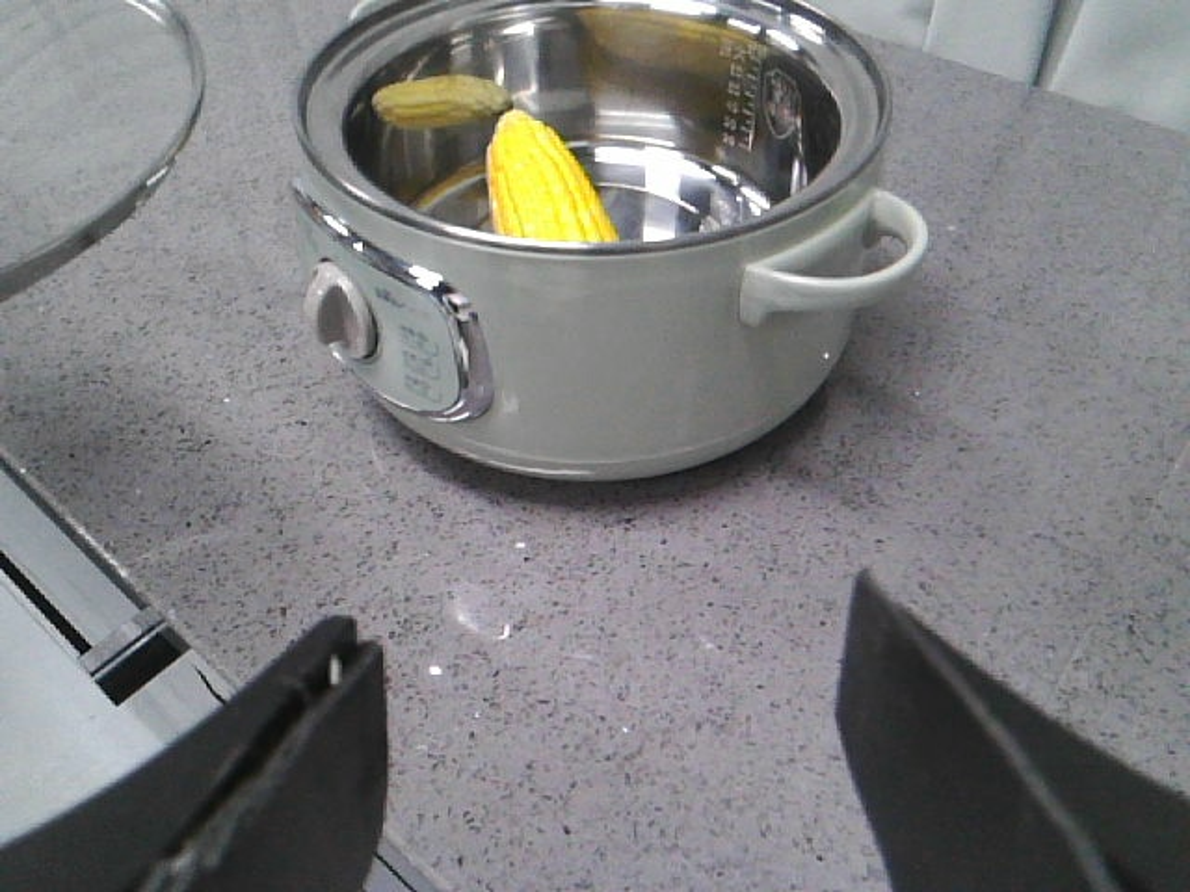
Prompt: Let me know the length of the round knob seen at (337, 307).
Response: 3.8 cm

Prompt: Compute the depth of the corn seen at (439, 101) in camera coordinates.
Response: 43.9 cm

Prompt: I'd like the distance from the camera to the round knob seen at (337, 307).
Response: 34.4 cm

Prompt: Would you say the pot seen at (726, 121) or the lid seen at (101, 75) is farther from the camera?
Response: the pot

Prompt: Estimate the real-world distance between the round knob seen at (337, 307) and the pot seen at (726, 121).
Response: 22.1 cm

